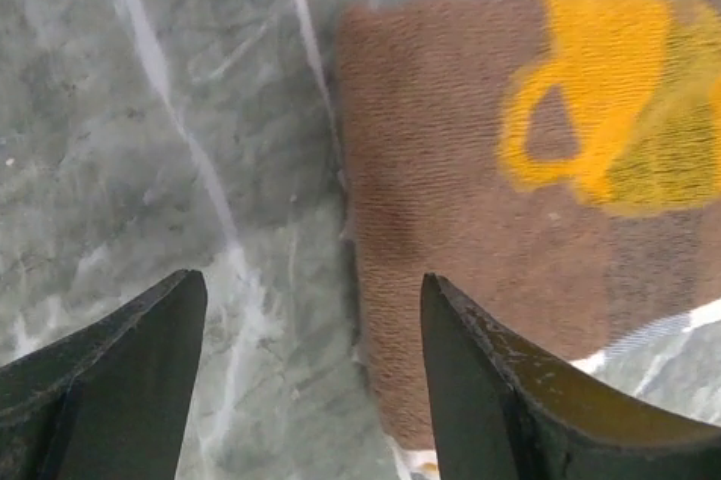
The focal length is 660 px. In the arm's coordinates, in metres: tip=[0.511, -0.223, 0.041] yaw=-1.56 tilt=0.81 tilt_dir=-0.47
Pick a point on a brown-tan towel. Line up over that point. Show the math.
Brown-tan towel: pixel (639, 152)
Going straight down, the gripper lands at: (268, 255)
Offset right in the picture ≈ 0.109 m
Offset up in the picture ≈ 0.026 m
Picture right, in the arm's axes = (cos(yaw), sin(yaw)) = (cos(-1.56), sin(-1.56)) = (0.011, -1.000)
Picture up, in the arm's axes = (-sin(yaw), cos(yaw)) = (1.000, 0.011)
Move = offset right × picture right + offset up × picture up = 0.109 × (0.011, -1.000) + 0.026 × (1.000, 0.011) = (0.027, -0.109) m
Target = tip + move = (0.511, -0.223) + (0.027, -0.109) = (0.538, -0.332) m
Length of the move = √(0.027² + (-0.109)²) = 0.112 m
Lined up before the move (within 0.02 m)? 0.112 ≥ 0.02, so no
